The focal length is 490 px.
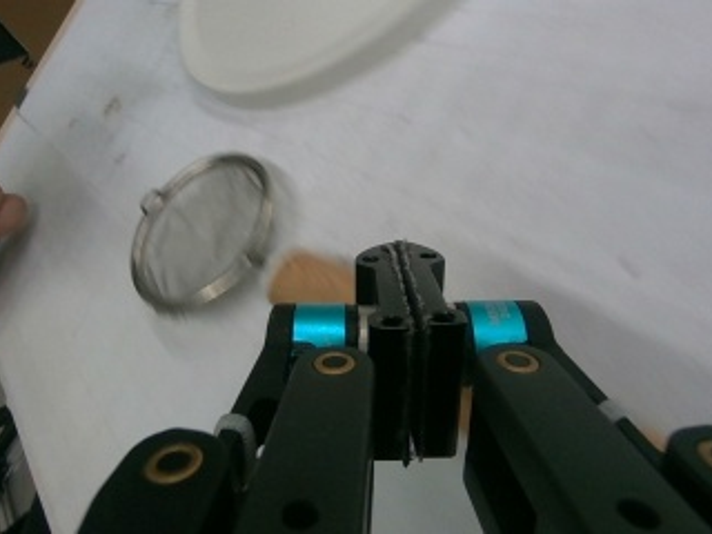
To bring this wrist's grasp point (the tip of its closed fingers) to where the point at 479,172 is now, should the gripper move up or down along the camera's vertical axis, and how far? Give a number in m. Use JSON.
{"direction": "up", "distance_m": 0.035}

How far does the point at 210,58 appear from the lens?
237mm

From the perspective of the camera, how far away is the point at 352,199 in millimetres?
169

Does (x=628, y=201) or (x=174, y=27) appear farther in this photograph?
(x=174, y=27)

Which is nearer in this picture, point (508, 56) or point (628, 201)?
point (628, 201)

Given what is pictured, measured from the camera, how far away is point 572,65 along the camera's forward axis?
13.9cm

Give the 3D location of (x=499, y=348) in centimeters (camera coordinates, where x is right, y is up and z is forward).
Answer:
(2.1, -1.2, 7.2)

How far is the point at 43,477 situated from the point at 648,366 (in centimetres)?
24.9

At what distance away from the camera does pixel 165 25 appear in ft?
1.01

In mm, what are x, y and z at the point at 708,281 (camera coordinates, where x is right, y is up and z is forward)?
(76, -3, 105)

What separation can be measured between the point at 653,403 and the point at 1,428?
71.20 inches

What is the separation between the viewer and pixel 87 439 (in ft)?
0.69

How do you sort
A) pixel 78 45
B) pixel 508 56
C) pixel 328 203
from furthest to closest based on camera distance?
pixel 78 45, pixel 328 203, pixel 508 56

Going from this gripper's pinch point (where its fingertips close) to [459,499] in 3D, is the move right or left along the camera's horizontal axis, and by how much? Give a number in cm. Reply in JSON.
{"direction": "right", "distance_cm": 1.9}

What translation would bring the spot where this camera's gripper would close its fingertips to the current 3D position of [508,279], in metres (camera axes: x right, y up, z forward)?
(0.034, 0.003, 0.017)

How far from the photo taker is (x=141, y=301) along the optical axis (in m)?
0.22

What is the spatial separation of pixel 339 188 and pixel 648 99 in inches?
3.79

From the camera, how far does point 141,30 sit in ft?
1.08

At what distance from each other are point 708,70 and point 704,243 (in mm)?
45

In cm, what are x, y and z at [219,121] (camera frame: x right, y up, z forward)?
(-6.7, 7.1, 23.4)

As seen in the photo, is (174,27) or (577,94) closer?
(577,94)

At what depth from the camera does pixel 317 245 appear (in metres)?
0.17

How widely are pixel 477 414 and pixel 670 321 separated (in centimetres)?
6.2

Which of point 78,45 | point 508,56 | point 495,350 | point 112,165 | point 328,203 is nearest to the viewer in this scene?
point 495,350

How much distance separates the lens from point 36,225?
12.51 inches

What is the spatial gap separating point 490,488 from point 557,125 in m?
0.10

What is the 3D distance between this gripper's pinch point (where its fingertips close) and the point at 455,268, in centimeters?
3.5
